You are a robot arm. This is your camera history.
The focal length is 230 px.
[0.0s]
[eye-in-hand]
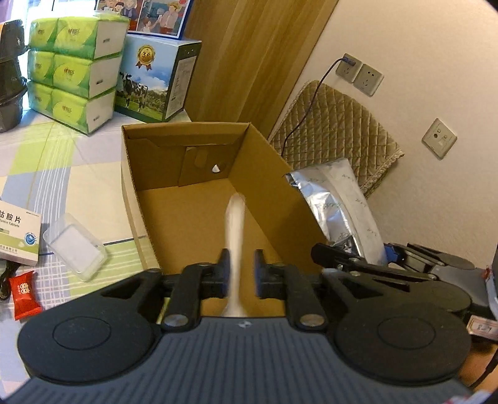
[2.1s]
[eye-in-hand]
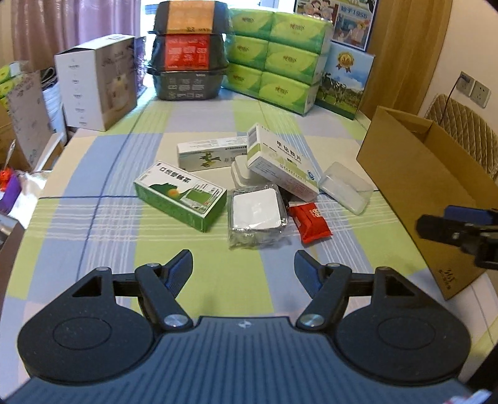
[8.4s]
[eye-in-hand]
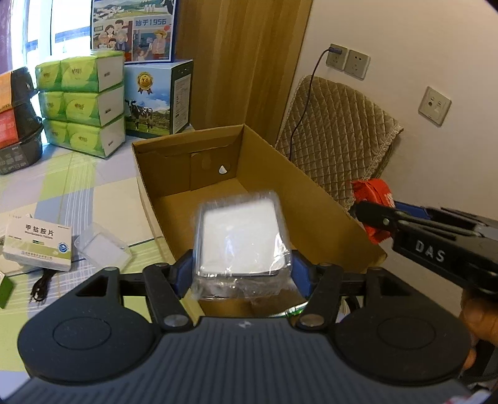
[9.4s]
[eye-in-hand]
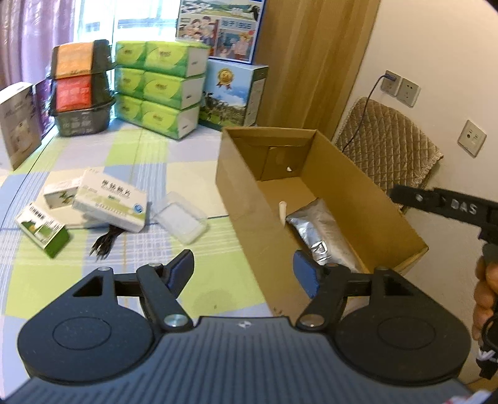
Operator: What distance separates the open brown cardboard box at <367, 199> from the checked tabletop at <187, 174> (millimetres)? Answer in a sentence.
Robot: The direct distance between the open brown cardboard box at <367, 199> and the checked tabletop at <187, 174> works out to 362mm.
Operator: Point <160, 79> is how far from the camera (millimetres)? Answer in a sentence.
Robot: As far as I can tell, point <160, 79> is 487mm from the camera.
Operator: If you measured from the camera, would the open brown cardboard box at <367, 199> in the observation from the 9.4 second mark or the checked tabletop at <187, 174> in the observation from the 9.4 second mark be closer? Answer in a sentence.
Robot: Of the open brown cardboard box at <367, 199> in the observation from the 9.4 second mark and the checked tabletop at <187, 174> in the observation from the 9.4 second mark, nearest the camera position is the open brown cardboard box.
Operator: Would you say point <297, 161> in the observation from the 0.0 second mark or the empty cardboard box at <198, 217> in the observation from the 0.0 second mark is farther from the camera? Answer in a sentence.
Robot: Given point <297, 161> in the observation from the 0.0 second mark and the empty cardboard box at <198, 217> in the observation from the 0.0 second mark, the farther one from the lens is point <297, 161> in the observation from the 0.0 second mark.
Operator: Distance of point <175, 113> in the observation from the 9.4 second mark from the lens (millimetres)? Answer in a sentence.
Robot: The camera sees point <175, 113> in the observation from the 9.4 second mark at a depth of 523mm.
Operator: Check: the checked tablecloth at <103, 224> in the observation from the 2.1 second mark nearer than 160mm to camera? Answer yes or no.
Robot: No.
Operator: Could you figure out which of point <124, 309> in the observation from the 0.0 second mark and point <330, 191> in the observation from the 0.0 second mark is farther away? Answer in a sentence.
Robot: Looking at point <124, 309> in the observation from the 0.0 second mark and point <330, 191> in the observation from the 0.0 second mark, the one further back is point <330, 191> in the observation from the 0.0 second mark.
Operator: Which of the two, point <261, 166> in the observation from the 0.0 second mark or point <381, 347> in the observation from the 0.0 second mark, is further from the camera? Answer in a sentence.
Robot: Between point <261, 166> in the observation from the 0.0 second mark and point <381, 347> in the observation from the 0.0 second mark, the object deeper in the scene is point <261, 166> in the observation from the 0.0 second mark.
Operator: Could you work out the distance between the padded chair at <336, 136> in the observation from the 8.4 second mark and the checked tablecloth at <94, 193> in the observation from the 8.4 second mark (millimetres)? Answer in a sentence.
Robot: The estimated distance from the checked tablecloth at <94, 193> in the observation from the 8.4 second mark to the padded chair at <336, 136> in the observation from the 8.4 second mark is 707mm.
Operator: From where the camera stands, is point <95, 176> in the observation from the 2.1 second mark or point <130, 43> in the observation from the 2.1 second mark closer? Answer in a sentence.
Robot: When point <95, 176> in the observation from the 2.1 second mark and point <130, 43> in the observation from the 2.1 second mark are compared by distance to the camera, the closer is point <95, 176> in the observation from the 2.1 second mark.
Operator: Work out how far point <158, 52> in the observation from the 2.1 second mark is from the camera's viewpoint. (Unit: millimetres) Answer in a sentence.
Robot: In camera coordinates, point <158, 52> in the observation from the 2.1 second mark has a depth of 433mm.
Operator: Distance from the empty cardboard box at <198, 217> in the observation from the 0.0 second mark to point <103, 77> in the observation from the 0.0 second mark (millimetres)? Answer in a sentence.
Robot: A string stretched from point <103, 77> in the observation from the 0.0 second mark to the empty cardboard box at <198, 217> in the observation from the 0.0 second mark would measure 341mm.
